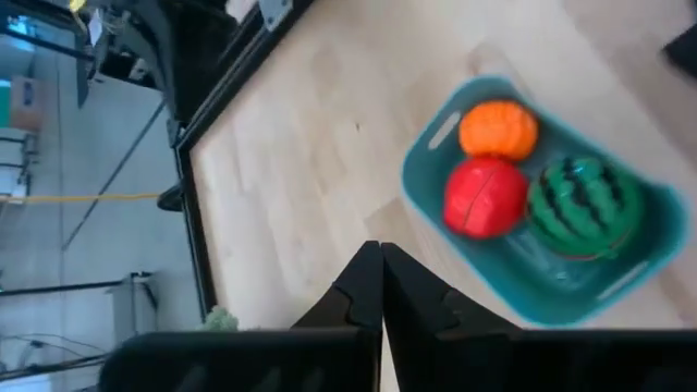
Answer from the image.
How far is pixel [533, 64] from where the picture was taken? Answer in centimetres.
27.5cm

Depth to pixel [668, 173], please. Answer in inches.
8.5in

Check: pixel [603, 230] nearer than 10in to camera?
Yes

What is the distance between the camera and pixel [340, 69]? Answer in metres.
0.413m

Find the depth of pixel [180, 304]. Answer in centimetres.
241.1cm

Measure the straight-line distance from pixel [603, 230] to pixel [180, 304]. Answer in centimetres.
267.6cm

